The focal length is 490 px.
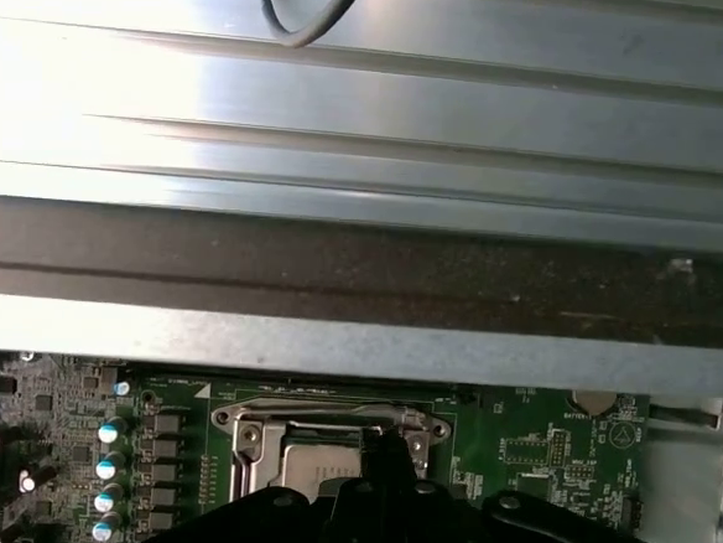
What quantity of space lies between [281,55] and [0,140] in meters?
0.131

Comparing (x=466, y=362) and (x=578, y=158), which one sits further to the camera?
(x=578, y=158)

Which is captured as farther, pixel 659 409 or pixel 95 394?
pixel 659 409

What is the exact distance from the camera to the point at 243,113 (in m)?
0.224

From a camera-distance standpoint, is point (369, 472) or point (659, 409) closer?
point (369, 472)

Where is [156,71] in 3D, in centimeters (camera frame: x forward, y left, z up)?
(22.0, 9.2, 8.9)

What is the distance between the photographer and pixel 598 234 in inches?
9.44

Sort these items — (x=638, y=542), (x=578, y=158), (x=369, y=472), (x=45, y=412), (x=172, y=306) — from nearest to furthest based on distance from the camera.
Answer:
(x=172, y=306), (x=638, y=542), (x=369, y=472), (x=45, y=412), (x=578, y=158)

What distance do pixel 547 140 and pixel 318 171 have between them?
0.109 meters

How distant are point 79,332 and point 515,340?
5.4cm

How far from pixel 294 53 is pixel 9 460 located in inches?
8.52

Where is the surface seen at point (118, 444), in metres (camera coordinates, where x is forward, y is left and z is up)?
(0.207, 0.105, -0.075)

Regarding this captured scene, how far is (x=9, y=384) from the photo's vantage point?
202mm

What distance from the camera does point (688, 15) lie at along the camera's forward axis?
0.232 meters

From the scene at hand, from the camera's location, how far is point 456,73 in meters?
0.228

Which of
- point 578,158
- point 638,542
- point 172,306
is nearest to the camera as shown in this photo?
point 172,306

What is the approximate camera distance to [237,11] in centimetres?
22.0

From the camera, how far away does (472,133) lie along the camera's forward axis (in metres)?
0.231

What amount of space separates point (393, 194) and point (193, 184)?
0.302ft

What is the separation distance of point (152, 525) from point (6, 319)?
0.182 m

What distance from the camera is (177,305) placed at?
0.060 metres

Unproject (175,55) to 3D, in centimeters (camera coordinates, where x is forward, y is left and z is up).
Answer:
(22.0, 8.3, 9.7)

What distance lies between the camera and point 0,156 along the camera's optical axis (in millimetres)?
216
